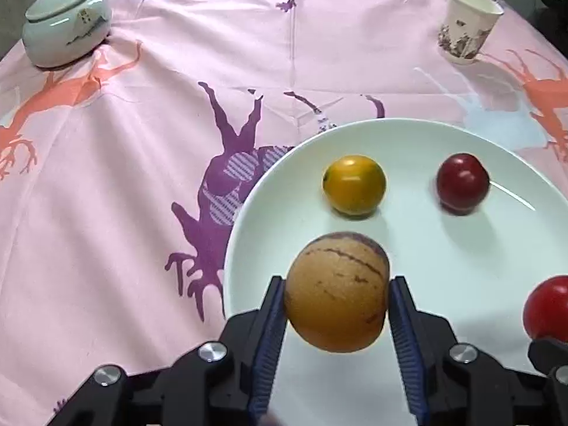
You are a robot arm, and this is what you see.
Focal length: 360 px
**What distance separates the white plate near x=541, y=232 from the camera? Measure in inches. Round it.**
10 inches.

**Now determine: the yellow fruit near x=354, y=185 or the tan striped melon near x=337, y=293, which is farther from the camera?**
The yellow fruit.

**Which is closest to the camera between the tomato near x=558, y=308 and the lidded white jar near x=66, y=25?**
The tomato.

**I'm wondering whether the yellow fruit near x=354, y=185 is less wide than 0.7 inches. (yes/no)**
No.

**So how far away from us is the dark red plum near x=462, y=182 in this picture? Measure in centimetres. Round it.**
24 centimetres.

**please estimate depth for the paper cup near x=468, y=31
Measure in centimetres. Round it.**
37 centimetres.

